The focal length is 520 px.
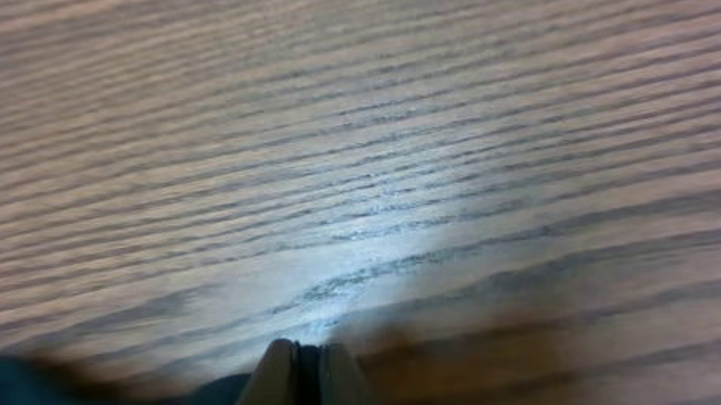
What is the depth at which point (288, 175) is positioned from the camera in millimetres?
134

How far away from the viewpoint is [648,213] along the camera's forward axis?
0.404ft

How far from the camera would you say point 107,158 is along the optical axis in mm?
142

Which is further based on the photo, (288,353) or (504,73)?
(504,73)

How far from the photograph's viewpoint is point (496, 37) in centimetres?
13.5

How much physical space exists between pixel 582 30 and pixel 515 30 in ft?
0.05

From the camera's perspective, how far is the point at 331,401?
70 millimetres

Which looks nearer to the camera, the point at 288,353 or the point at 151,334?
the point at 288,353

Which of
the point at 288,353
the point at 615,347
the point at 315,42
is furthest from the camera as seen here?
the point at 315,42

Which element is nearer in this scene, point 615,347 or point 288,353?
point 288,353

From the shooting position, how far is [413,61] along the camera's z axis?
0.14 m

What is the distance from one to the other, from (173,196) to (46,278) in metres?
0.04

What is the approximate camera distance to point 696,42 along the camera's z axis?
0.13 m

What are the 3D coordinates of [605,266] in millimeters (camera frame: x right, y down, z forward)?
(55, 14, 122)

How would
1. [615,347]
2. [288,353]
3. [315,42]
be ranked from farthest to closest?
[315,42], [615,347], [288,353]

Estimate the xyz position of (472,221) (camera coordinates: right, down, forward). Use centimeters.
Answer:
(2.6, 0.4, 12.7)

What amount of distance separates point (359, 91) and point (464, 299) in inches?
2.31

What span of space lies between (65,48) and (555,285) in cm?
15.4

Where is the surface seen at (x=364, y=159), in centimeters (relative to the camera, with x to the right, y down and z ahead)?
(0.1, -1.1, 13.3)

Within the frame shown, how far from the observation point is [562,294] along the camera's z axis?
0.400 feet

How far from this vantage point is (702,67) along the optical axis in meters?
0.13

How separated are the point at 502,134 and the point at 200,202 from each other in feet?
0.26

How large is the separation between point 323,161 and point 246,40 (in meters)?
0.04
